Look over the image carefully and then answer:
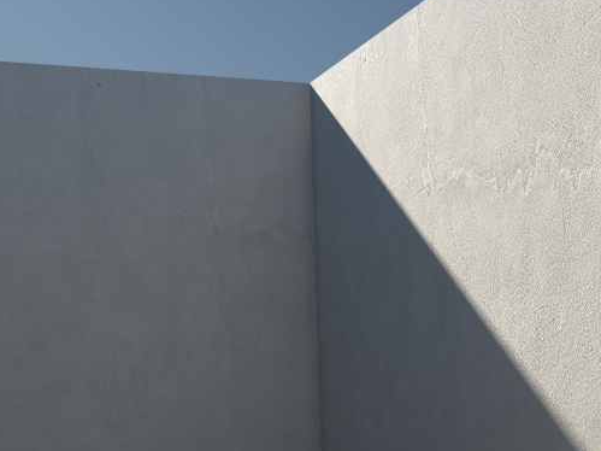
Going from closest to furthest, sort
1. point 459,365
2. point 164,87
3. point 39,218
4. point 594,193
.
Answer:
point 594,193 → point 459,365 → point 39,218 → point 164,87

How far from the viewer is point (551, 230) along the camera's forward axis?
3.87m

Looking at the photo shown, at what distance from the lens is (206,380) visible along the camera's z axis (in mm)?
5564

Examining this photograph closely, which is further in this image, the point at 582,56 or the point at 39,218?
the point at 39,218

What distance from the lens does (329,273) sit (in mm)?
5707

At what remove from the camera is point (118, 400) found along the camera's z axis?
17.6ft

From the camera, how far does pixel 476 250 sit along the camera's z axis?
4.33 metres

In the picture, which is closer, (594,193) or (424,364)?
(594,193)

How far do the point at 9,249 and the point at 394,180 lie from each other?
1925 mm

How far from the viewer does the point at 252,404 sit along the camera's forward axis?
5.64 metres

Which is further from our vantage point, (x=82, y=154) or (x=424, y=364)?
(x=82, y=154)

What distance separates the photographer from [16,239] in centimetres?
531

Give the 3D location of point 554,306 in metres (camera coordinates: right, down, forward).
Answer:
(0.91, 0.29, 3.82)

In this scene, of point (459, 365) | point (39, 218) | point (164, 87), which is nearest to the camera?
point (459, 365)

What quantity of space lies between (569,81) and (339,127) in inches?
77.3

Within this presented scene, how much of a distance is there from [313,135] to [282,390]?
1.40 m

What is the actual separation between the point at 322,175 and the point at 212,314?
3.12ft

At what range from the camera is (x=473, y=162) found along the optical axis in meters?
4.38

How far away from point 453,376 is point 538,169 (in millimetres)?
992

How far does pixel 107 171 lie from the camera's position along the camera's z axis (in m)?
5.54

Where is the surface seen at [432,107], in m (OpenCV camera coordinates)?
(0.57, -0.49, 4.72)

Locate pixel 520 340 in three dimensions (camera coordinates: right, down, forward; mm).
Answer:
(828, 431, 4006)

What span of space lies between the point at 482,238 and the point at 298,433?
1917 millimetres
